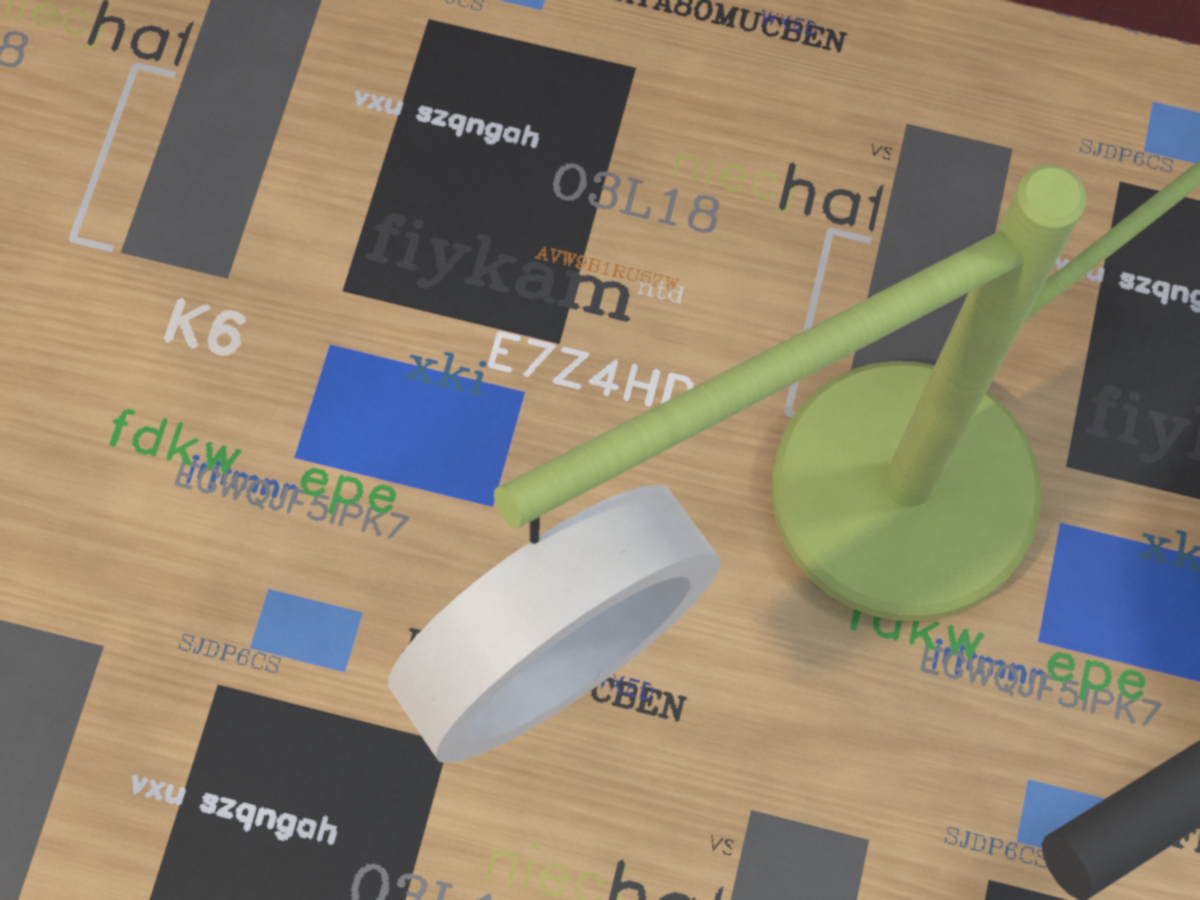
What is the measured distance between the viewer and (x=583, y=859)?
79.0cm

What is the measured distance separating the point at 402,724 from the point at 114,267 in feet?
0.706

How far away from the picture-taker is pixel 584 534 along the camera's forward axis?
1.912 feet

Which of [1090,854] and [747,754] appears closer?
[1090,854]

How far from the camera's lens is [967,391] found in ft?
2.339

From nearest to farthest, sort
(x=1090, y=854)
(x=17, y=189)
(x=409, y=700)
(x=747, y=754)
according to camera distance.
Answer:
1. (x=409, y=700)
2. (x=1090, y=854)
3. (x=747, y=754)
4. (x=17, y=189)

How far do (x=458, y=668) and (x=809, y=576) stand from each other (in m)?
0.268

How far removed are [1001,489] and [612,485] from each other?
146mm

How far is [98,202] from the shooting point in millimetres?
872

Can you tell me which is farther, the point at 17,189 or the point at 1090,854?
the point at 17,189

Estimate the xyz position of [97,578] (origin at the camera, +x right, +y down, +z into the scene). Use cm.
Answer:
(-18.6, 4.8, 82.0)

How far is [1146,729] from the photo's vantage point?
2.666 feet

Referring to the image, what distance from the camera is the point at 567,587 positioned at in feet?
1.889

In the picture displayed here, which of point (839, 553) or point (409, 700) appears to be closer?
point (409, 700)

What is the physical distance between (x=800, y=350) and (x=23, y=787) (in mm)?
367

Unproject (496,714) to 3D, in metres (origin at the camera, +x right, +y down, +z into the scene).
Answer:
(-0.030, 0.077, 0.643)

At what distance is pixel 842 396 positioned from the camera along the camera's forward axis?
0.838 metres

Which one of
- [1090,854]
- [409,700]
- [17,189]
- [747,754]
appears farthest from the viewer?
[17,189]

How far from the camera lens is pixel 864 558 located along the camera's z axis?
32.16 inches

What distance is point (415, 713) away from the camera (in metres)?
0.602

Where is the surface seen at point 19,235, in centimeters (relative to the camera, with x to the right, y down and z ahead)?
(-22.7, -8.4, 86.6)

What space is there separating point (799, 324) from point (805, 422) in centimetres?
4.8
